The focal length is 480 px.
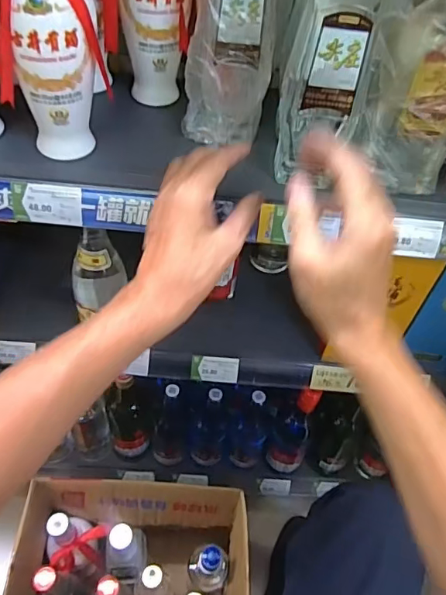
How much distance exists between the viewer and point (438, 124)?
17.79 inches

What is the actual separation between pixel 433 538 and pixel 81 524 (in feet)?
2.125

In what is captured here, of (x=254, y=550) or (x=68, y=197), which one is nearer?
(x=68, y=197)

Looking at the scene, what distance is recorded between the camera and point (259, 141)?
537 mm

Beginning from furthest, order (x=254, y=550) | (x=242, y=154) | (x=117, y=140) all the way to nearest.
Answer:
1. (x=254, y=550)
2. (x=117, y=140)
3. (x=242, y=154)

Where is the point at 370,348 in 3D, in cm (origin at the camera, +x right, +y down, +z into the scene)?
(11.0, 3.7, 36.1)

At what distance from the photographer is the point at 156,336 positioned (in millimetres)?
371

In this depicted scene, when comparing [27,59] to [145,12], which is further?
[145,12]

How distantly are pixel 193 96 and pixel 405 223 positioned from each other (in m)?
0.263

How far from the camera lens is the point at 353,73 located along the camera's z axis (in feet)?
1.334

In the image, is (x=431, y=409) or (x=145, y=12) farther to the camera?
(x=145, y=12)

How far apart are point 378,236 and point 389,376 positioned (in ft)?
0.346

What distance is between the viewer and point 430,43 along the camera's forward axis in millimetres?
387

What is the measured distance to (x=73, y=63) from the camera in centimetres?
42.0

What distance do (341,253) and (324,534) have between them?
1.262ft

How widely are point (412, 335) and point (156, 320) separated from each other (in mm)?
438

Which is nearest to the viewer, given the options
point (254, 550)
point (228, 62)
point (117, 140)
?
point (228, 62)

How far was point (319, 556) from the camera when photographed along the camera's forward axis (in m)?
0.559

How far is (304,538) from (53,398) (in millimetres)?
417

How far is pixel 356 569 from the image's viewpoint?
0.517 metres

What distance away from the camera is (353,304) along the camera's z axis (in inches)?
14.01

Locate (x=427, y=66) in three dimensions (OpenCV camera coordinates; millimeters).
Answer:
(178, -202, 413)

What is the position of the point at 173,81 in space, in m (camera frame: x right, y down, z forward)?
(-0.060, -0.259, 0.565)
